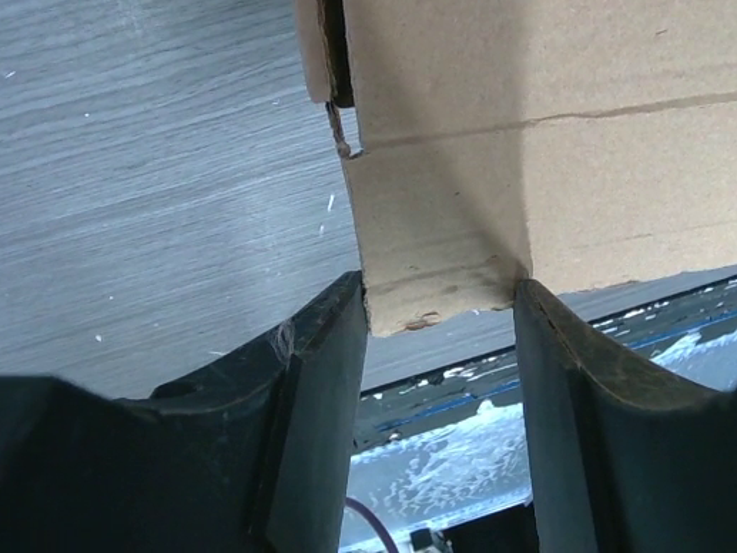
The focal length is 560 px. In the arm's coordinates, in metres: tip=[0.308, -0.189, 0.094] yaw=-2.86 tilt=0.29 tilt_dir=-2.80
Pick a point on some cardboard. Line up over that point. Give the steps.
Cardboard: pixel (625, 76)
Going straight down, the gripper lands at: (435, 277)
Error right in the image ~ 0.041 m
Error up in the image ~ 0.055 m
Image right, in the arm's axes = (cos(yaw), sin(yaw)) = (cos(-2.86), sin(-2.86)) = (-0.961, -0.278)
Image up, in the arm's axes = (-sin(yaw), cos(yaw)) = (0.278, -0.961)
Move = error right * image right + error up * image up = 0.041 * (-0.961, -0.278) + 0.055 * (0.278, -0.961) = (-0.024, -0.064) m
New position = tip + move = (0.308, -0.189) + (-0.024, -0.064) = (0.284, -0.253) m
Length of the move = sqrt((-0.024)**2 + (-0.064)**2) = 0.068 m
Lined up before the move (within 0.02 m)? 0.068 >= 0.02, so no
